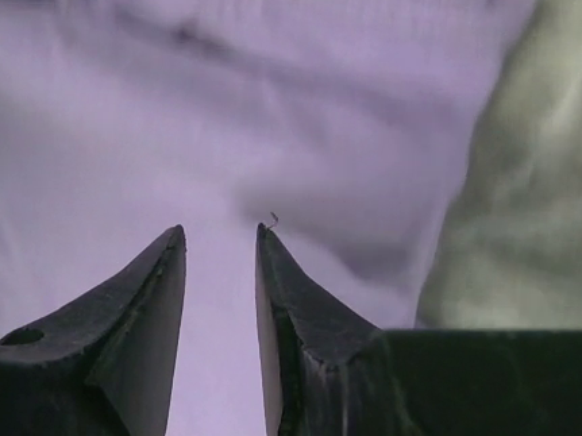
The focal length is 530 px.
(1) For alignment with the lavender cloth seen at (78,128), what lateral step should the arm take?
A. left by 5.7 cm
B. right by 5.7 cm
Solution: A
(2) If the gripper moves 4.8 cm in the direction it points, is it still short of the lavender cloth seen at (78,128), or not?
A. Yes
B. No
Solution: A
